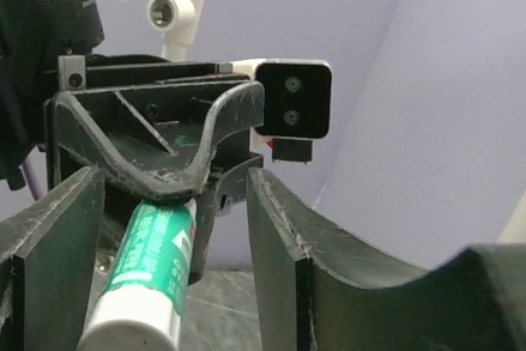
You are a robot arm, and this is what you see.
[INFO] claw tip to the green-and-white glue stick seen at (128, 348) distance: 5.5 centimeters.
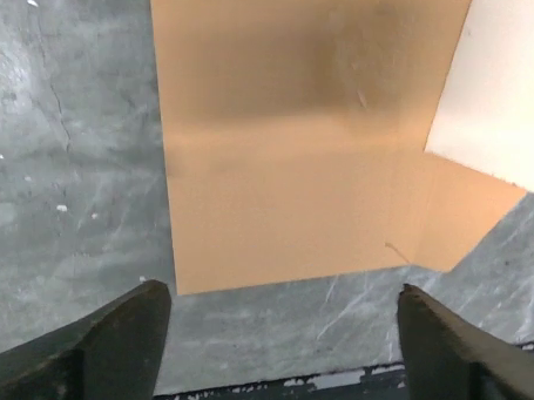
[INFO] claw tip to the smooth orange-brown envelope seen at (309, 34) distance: 8.3 centimeters.
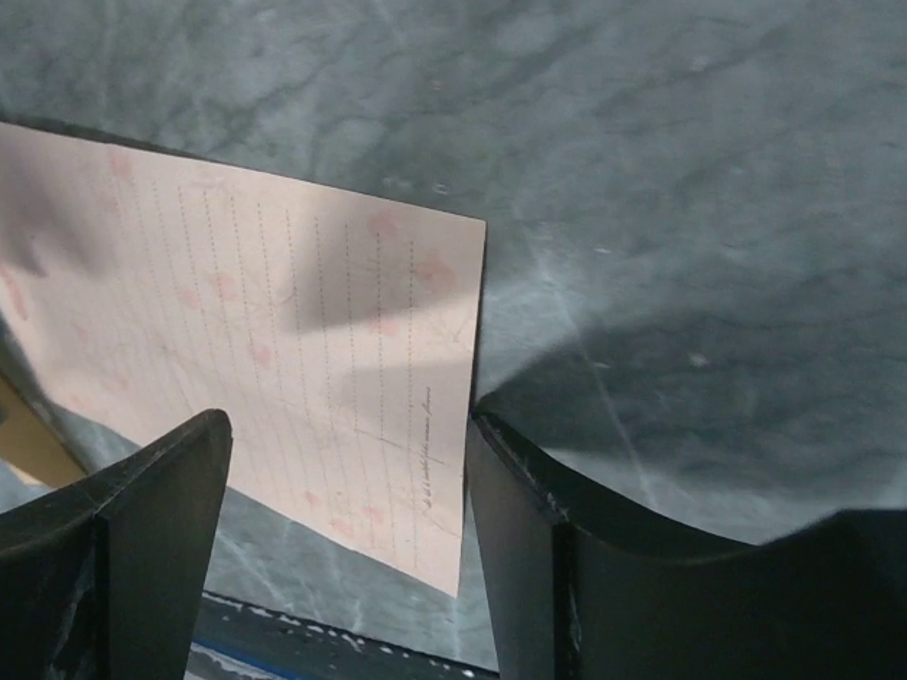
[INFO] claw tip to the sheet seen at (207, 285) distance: 5.9 centimeters.
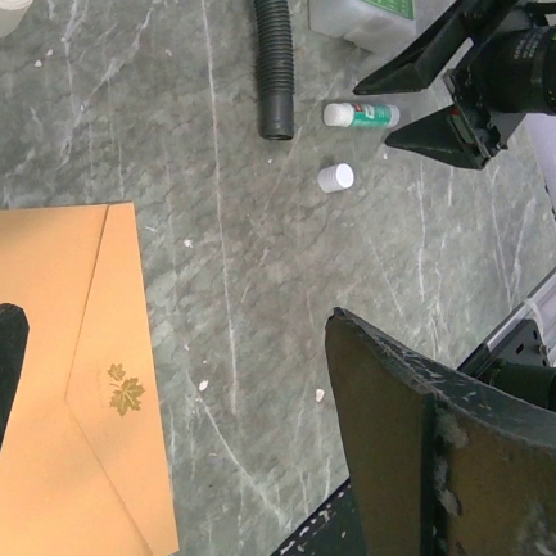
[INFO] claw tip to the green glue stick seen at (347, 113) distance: 34.8 centimeters.
